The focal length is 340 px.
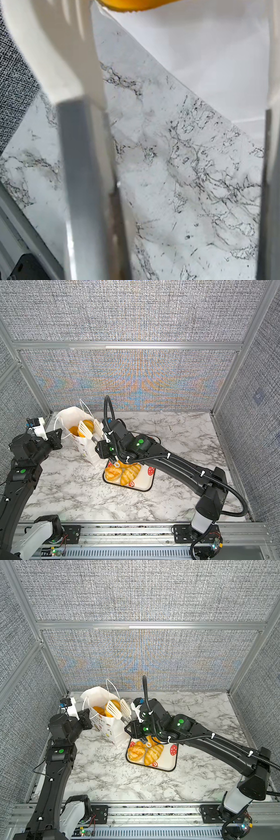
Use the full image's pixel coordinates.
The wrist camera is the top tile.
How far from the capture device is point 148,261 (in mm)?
414

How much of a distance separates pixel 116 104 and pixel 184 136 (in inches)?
4.80

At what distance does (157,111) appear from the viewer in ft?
1.462

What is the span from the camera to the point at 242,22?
0.132m

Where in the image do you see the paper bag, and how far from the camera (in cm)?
(226, 49), 15.2 cm

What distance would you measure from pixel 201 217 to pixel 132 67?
0.722ft

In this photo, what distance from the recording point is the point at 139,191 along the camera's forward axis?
0.439 metres

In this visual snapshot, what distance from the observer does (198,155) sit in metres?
0.400

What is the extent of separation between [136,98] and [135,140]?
2.20 inches

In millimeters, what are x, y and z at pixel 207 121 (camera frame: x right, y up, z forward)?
(84, 22, 399)

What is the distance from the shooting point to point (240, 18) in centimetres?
12.9

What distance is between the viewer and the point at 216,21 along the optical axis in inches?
5.12

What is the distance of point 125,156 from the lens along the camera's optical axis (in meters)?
0.462

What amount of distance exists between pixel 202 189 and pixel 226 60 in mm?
246

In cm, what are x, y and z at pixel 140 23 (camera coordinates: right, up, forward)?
(0.1, 4.3, 13.1)
